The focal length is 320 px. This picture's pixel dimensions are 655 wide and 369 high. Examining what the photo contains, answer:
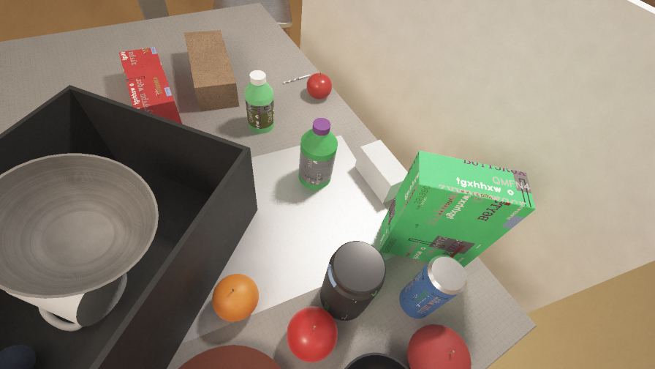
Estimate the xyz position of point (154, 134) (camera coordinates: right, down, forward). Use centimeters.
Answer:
(-26.9, -7.8, 49.7)

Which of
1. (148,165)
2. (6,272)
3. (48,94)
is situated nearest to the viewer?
(6,272)

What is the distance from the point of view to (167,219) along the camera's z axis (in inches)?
21.86

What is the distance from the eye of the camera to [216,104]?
0.716 metres

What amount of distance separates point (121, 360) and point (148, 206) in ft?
0.608

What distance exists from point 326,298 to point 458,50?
549 mm

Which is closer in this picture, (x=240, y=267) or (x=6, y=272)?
(x=6, y=272)

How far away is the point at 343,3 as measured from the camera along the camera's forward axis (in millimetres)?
922

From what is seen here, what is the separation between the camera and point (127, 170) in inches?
16.53

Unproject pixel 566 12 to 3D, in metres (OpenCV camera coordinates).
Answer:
(0.355, -0.255, 0.474)

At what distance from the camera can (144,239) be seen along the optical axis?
1.366 ft

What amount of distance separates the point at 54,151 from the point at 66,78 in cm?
35.8

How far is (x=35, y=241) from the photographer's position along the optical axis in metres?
0.391

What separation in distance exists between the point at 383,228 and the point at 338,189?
12.2cm

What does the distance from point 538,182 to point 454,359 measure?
38.4 centimetres

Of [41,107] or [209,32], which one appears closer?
[41,107]

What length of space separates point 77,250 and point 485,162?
73.4 cm

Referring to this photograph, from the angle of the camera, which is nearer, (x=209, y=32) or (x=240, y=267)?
(x=240, y=267)

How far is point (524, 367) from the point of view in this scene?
1320mm

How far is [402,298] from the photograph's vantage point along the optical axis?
0.504m

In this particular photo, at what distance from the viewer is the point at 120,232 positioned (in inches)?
17.18

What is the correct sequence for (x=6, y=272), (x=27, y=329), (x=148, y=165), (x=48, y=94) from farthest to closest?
(x=48, y=94) → (x=148, y=165) → (x=27, y=329) → (x=6, y=272)

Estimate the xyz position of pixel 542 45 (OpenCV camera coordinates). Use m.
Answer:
(0.348, -0.225, 0.518)
